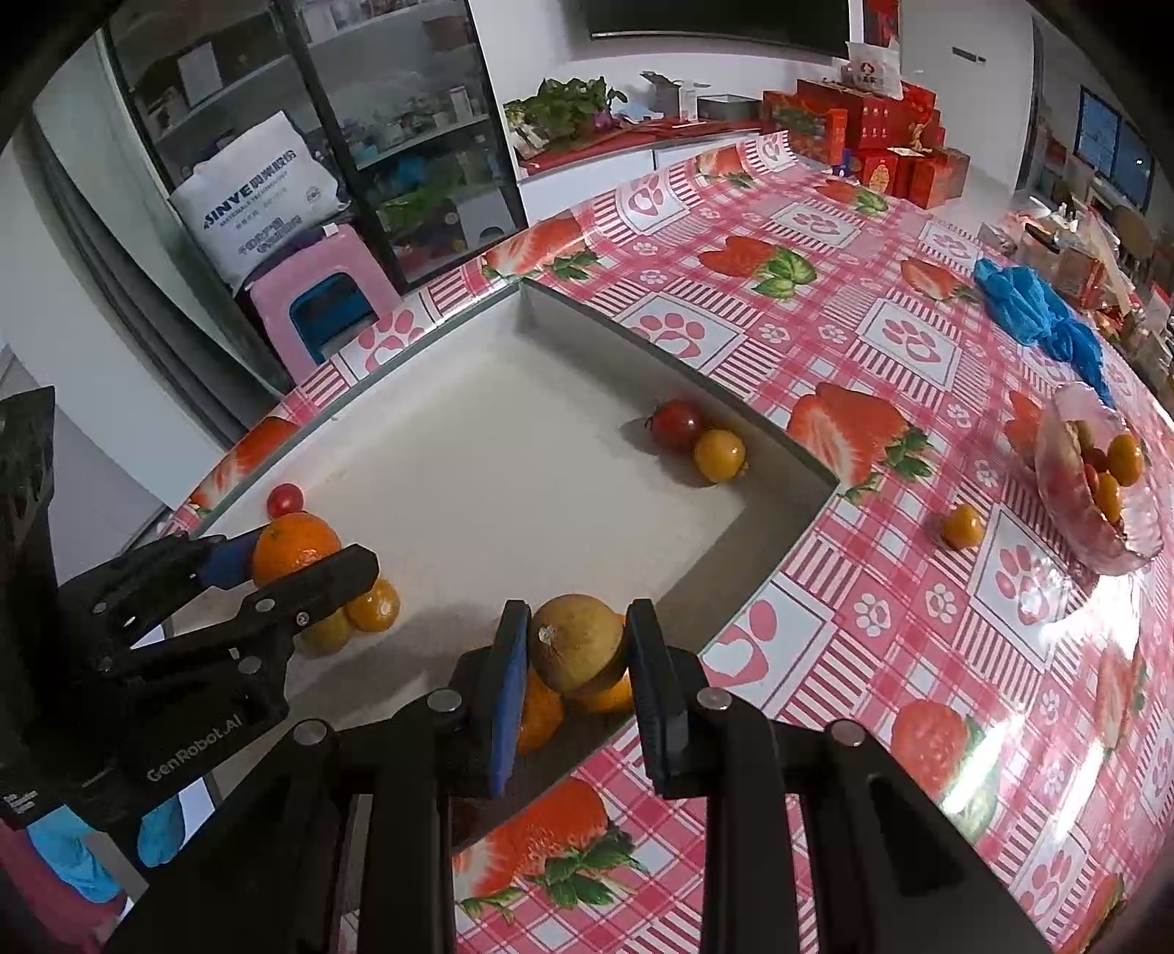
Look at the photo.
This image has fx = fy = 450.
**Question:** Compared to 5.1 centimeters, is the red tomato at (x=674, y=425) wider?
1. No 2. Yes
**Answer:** 1

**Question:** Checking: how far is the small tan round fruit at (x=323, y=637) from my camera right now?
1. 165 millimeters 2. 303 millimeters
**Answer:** 1

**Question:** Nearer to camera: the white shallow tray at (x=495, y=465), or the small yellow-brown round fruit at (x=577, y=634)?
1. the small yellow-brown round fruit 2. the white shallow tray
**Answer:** 1

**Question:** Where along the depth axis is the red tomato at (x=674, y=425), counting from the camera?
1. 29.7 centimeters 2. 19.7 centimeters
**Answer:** 2

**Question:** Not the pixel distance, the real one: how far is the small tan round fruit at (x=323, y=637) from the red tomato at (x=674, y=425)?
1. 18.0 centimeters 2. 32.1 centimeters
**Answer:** 1

